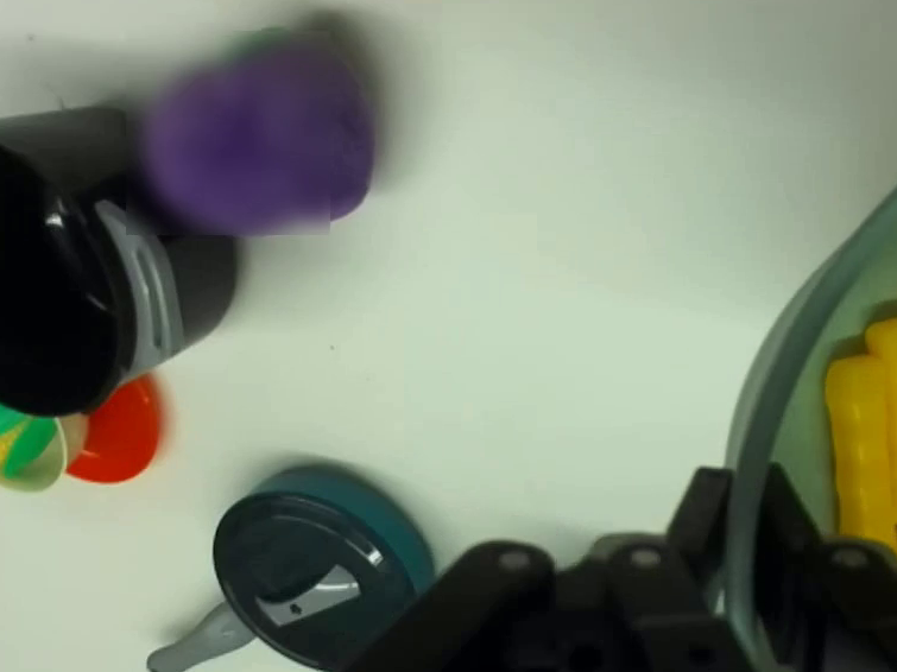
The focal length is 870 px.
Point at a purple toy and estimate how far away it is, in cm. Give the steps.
Location: (257, 128)
Edge pixels: (146, 168), (369, 116)
Apparent span = √((369 − 146)² + (168 − 116)²) = 229 px
Physical span ≈ 8.1 cm
Distance = focal length × physical span ÷ apparent span = 870 × 8.1 ÷ 229 = 30.8 cm
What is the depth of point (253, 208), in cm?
31.2
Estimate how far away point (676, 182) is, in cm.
32.9
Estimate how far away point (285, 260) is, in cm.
38.6
